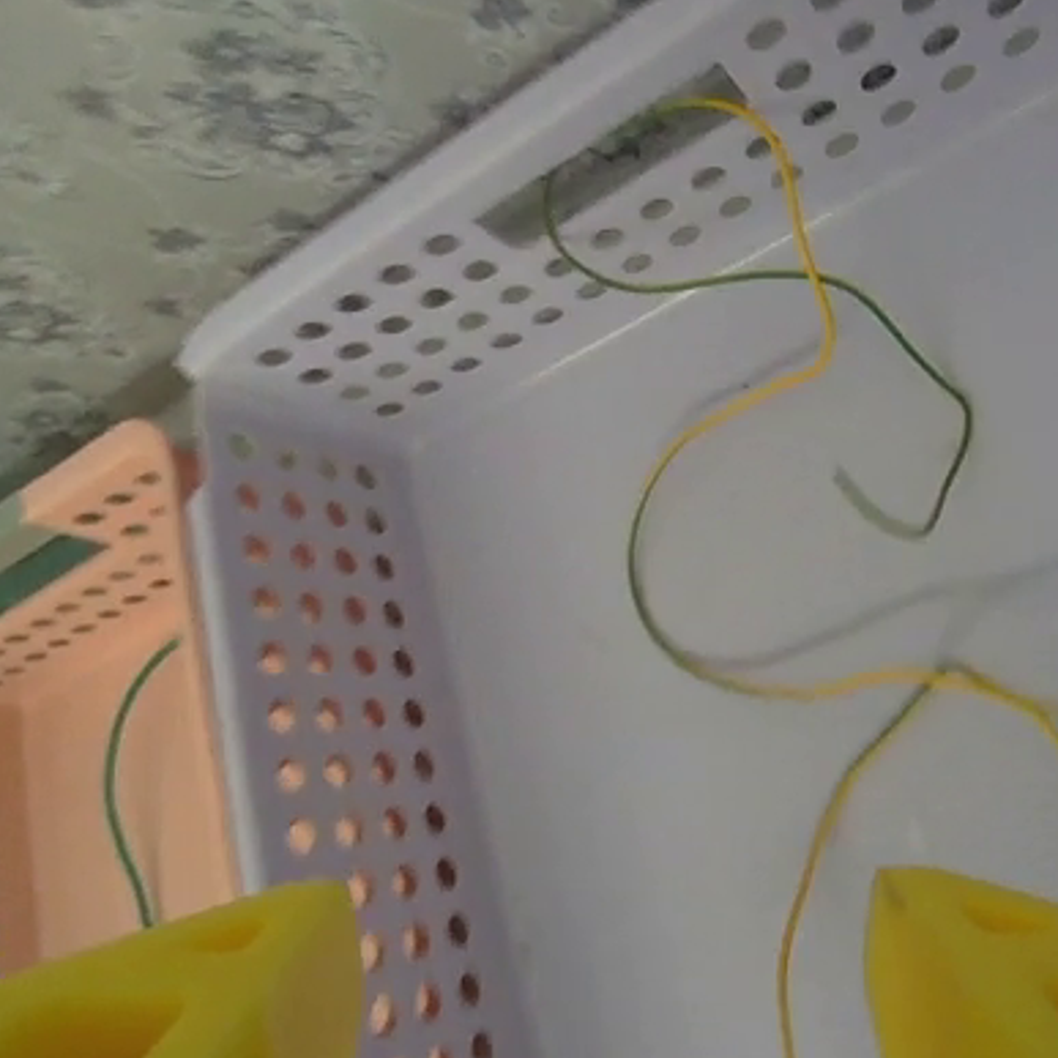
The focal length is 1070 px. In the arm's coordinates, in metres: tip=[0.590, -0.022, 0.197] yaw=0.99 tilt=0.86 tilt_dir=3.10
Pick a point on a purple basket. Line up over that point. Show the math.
Purple basket: pixel (310, 769)
Spot straight below the gripper: (1002, 853)
Offset right in the image ≈ -0.148 m
Offset up in the image ≈ 0.021 m
Image right, in the arm's axes = (cos(yaw), sin(yaw)) = (cos(0.99), sin(0.99)) = (0.549, 0.836)
Image up, in the arm's axes = (-sin(yaw), cos(yaw)) = (-0.836, 0.549)
Move = offset right · image right + offset up · image up = -0.148 · (0.549, 0.836) + 0.021 · (-0.836, 0.549) = (-0.099, -0.112) m
Goal = tip + move = (0.590, -0.022) + (-0.099, -0.112) = (0.491, -0.134) m
Distance to move = √((-0.099)² + (-0.112)²) = 0.149 m
Lined up before the move (within 0.02 m)? 0.149 ≥ 0.02, so no
